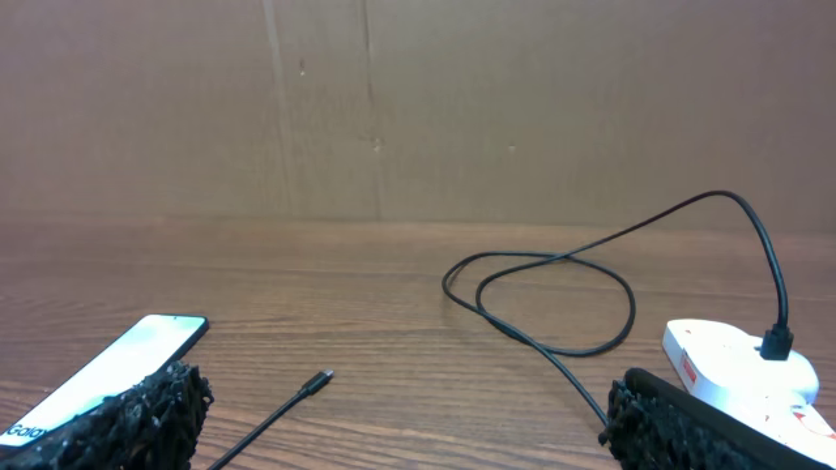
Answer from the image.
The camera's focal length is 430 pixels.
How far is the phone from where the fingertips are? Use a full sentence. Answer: The phone sits 0.404 m from the gripper's fingertips.
